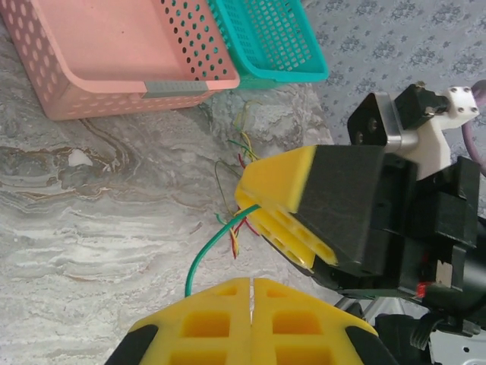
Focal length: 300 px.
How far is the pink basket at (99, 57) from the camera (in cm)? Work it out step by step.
Physical span ≈ 21.4 cm
Edge pixels: (22, 60), (230, 60)
Apparent span = 230 − 22 = 208 px
Distance from the camera = focal length × physical span / apparent span = 300 × 21.4 / 208 = 30.9 cm
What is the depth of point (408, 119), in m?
0.18
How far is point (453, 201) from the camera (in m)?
0.12
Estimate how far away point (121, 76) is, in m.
0.34
